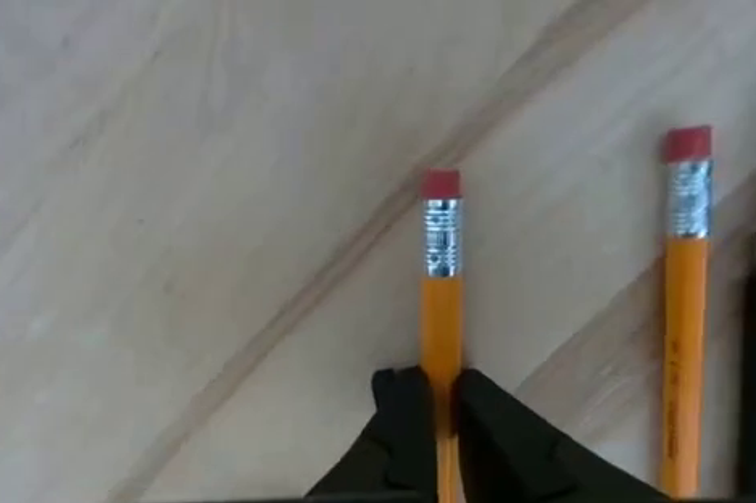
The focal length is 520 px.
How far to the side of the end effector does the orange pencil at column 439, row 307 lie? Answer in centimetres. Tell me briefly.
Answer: Around 0.2 centimeters to the left.
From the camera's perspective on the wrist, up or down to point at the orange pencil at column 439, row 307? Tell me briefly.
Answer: Looks like up.
